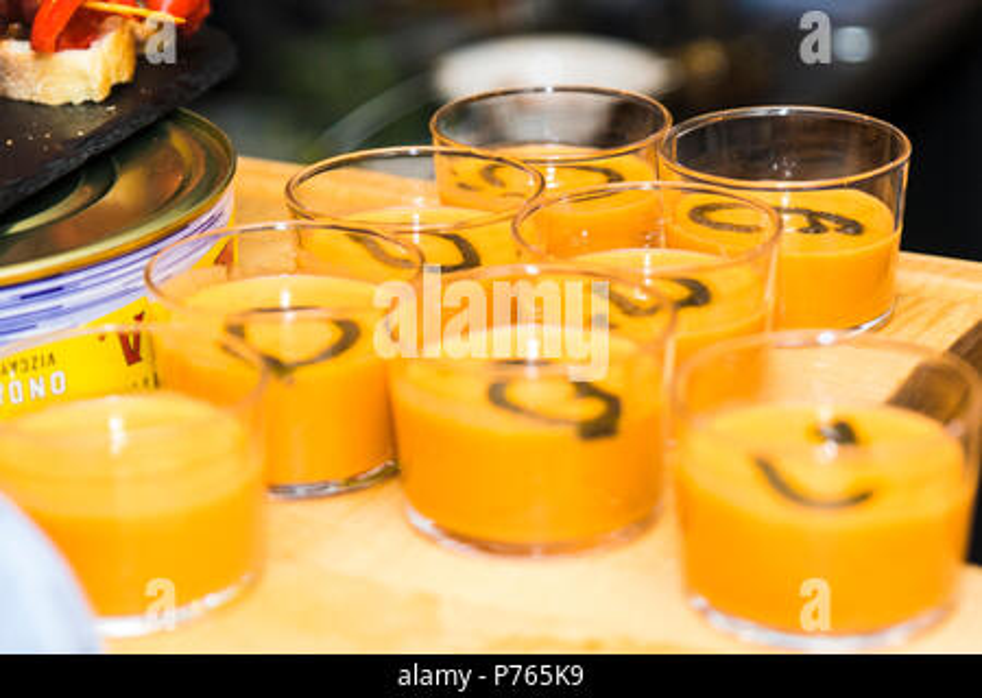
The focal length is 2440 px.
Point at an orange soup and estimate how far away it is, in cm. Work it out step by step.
Position in the image: (823, 515)
Endpoints: (679, 509), (967, 520)
Span in pixels = sqrt((967 - 679)^2 + (520 - 509)^2) = 288 px
Physical span ≈ 6.7 cm
Distance = focal length * physical span / span in pixels = 2440 * 6.7 / 288 = 56.8 cm
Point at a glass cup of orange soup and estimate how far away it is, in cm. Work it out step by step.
Position in the image: (533, 408)
Endpoints: (498, 552), (566, 267)
Span in pixels = sqrt((566 - 498)^2 + (552 - 267)^2) = 293 px
Physical span ≈ 7.3 cm
Distance = focal length * physical span / span in pixels = 2440 * 7.3 / 293 = 60.8 cm
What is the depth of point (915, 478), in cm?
55.5
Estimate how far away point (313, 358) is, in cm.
63.2
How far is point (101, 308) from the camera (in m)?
0.675
